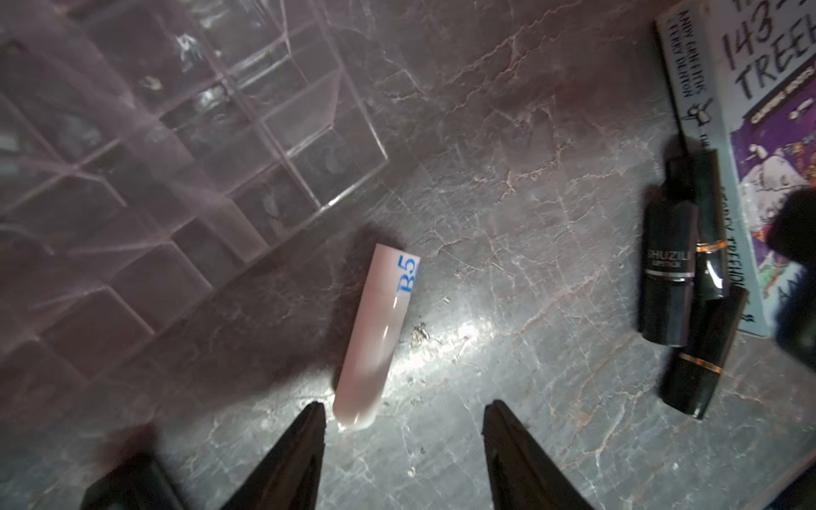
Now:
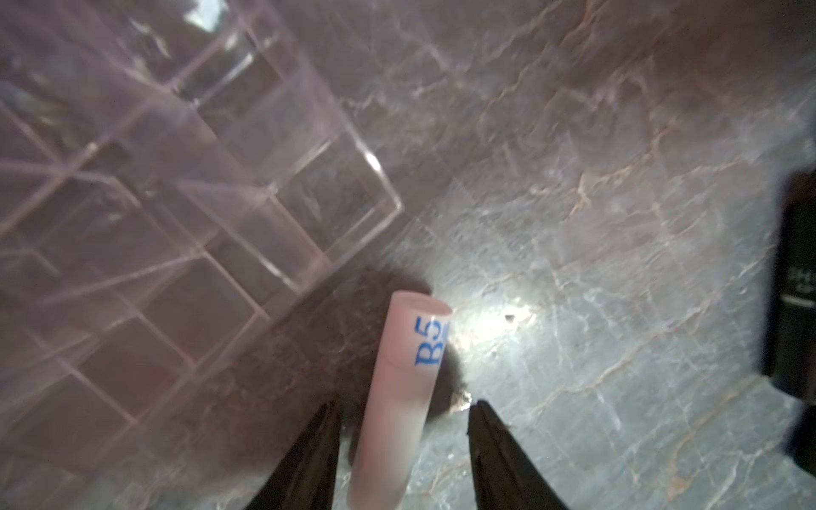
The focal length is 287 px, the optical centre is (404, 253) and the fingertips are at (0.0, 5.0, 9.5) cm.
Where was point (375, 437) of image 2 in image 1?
[361, 352]
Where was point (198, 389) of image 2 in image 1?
[209, 312]
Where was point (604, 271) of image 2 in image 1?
[525, 243]
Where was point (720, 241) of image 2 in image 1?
[604, 228]
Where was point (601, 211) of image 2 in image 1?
[522, 198]
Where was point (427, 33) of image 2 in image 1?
[404, 61]
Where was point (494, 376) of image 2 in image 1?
[446, 318]
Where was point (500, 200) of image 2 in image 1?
[452, 183]
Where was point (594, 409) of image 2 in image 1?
[520, 351]
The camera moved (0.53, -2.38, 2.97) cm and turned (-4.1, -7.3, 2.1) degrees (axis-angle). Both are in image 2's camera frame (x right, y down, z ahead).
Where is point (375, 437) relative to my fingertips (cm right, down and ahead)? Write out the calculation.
Same point in image 1: (361, 352)
Lens distortion: small
Without the rotation = (361, 352) rotated by (4.1, 7.3, -2.1) degrees = (402, 329)
Parallax in y = 329 − 437 = -108 px
Pixels from centre = 329 − 253 = 76 px
Depth = (focal length × move down − pixels from centre × move ahead) ÷ parallax = (287 × (-2.38) − 76 × 2.97) ÷ (-108) = (-683.06 − 225.72) ÷ (-108) = -908.78 ÷ (-108) = 8.4 cm
Right of the camera ≈ -0.9 cm
Down from the camera ≈ 5.1 cm
Offset = (right, down, depth) − fingertips = (-0.9, 5.1, 8.4) − (0.0, 5.0, 9.5) = (-0.9, 0.1, -1.1) cm
If I closed now, would that point be between the fingertips? yes
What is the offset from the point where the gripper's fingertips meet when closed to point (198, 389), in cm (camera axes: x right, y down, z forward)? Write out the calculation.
Same point in image 1: (209, 312)
Lens distortion: small
Without the rotation = (209, 312) rotated by (4.1, 7.3, -2.1) degrees = (262, 293)
Parallax in y = 293 − 389 = -96 px
Pixels from centre = 293 − 253 = 40 px
Depth = (focal length × move down − pixels from centre × move ahead) ÷ parallax = (287 × (-2.38) − 40 × 2.97) ÷ (-96) = (-683.06 − 118.8) ÷ (-96) = -801.86 ÷ (-96) = 8.4 cm
Right of the camera ≈ -6.0 cm
Down from the camera ≈ 3.7 cm
Offset = (right, down, depth) − fingertips = (-6.0, 3.7, 8.4) − (0.0, 5.0, 9.5) = (-6.0, -1.3, -1.1) cm
If I closed now, would that point be between the fingertips? no
